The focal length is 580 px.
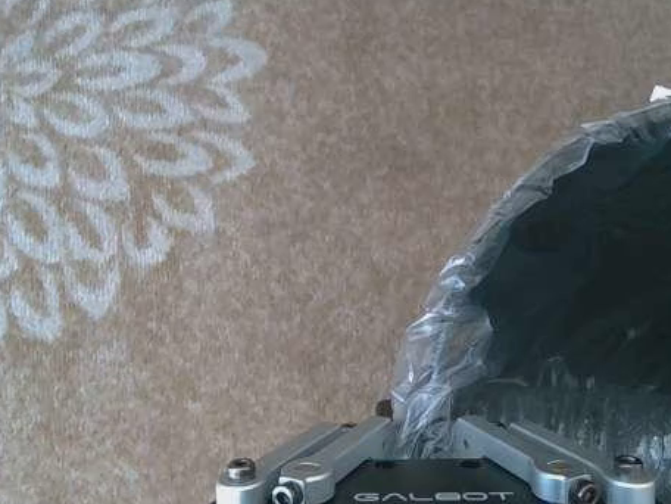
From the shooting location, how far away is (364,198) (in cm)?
47.9

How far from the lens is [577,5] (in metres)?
0.54

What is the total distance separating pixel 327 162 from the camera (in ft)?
1.60

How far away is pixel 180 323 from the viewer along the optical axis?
0.45 metres

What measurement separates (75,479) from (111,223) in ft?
0.62

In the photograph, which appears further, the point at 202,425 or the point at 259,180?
the point at 259,180

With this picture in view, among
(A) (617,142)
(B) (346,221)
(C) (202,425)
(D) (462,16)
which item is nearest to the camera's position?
(A) (617,142)

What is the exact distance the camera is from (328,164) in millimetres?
487

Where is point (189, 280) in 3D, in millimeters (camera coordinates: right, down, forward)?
(-111, 22, 454)

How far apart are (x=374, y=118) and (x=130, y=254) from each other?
8.92 inches

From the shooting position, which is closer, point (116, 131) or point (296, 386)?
point (296, 386)

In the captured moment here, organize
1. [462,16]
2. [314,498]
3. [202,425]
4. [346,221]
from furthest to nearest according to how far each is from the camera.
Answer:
1. [462,16]
2. [346,221]
3. [202,425]
4. [314,498]

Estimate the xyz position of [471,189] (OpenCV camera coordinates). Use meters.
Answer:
(0.115, -0.053, 0.484)

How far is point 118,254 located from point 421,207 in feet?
0.79

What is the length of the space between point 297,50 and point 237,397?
297 mm

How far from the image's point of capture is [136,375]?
0.43 metres

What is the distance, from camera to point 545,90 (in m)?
0.52

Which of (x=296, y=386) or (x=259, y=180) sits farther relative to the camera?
(x=259, y=180)

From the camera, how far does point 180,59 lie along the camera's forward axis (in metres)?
0.51

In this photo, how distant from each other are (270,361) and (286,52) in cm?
26.7

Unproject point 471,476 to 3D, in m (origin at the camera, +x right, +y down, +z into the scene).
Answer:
(0.034, 0.056, 0.140)

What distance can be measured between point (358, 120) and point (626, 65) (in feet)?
0.85

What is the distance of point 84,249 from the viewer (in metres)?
0.46
